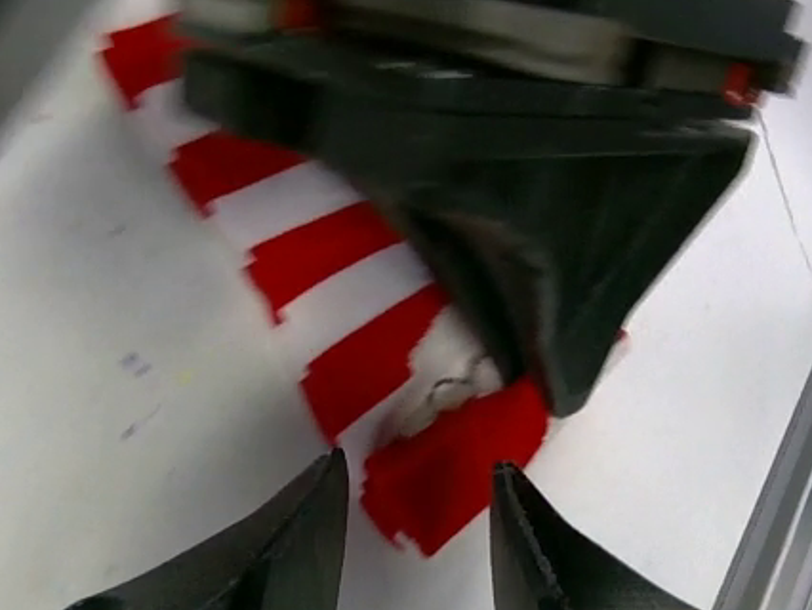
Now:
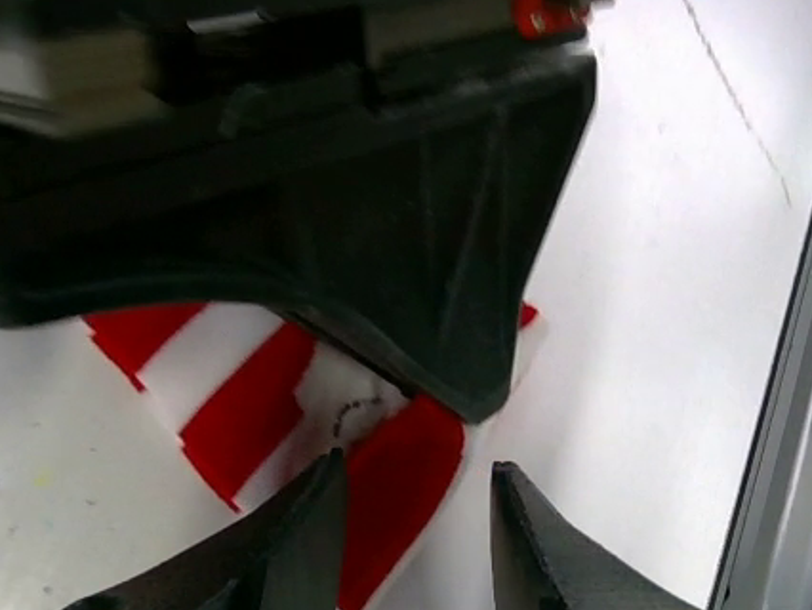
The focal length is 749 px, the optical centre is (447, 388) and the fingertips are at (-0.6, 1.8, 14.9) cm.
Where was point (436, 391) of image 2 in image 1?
[552, 375]
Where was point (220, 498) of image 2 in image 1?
[324, 435]
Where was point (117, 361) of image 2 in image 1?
[267, 292]
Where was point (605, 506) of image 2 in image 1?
[635, 518]
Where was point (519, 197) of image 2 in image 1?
[660, 226]
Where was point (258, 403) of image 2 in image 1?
[377, 355]
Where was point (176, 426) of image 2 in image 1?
[303, 360]
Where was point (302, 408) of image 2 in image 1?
[411, 370]
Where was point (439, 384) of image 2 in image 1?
[556, 369]
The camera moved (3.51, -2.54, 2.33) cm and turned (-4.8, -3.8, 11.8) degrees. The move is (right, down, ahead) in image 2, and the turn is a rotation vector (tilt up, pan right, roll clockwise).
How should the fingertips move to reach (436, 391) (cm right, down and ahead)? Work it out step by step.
Match in image 1: (552, 375)
Lens distortion: small
Without the rotation = (552, 375) rotated by (4.8, 3.8, -11.8) degrees = (592, 285)
Disparity in x = 592 - 436 = 156 px
Pixels from centre = 592 - 447 = 145 px
Depth = (focal length * move right - pixels from centre * move ahead) / disparity = (749 * 3.51 - 145 * 2.33) / 156 = (2628.99 - 337.85) / 156 = 2291.14 / 156 = 14.7 cm
Right of the camera = (x - centre x) * depth / focal length = (436 - 447) * 14.7 / 749 = -0.2 cm
Down from the camera = (y - centre y) * depth / focal length = (391 - 388) * 14.7 / 749 = 0.1 cm
Offset = (right, down, depth) - fingertips = (-0.2, 0.1, 14.7) - (-0.6, 1.8, 14.9) = (0.4, -1.7, -0.2) cm
Between the fingers? maybe
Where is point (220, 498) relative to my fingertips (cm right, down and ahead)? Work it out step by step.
Match in image 1: (324, 435)
Lens distortion: small
Without the rotation = (324, 435) rotated by (4.8, 3.8, -11.8) degrees = (380, 391)
Disparity in x = 380 - 220 = 160 px
Pixels from centre = 380 - 447 = -67 px
Depth = (focal length * move right - pixels from centre * move ahead) / disparity = (749 * 3.51 - (-67) * 2.33) / 160 = (2628.99 - (-156.11)) / 160 = 2785.1 / 160 = 17.4 cm
Right of the camera = (x - centre x) * depth / focal length = (220 - 447) * 17.4 / 749 = -5.3 cm
Down from the camera = (y - centre y) * depth / focal length = (498 - 388) * 17.4 / 749 = 2.6 cm
Offset = (right, down, depth) - fingertips = (-5.3, 2.6, 17.4) - (-0.6, 1.8, 14.9) = (-4.7, 0.8, 2.5) cm
Between the fingers? no
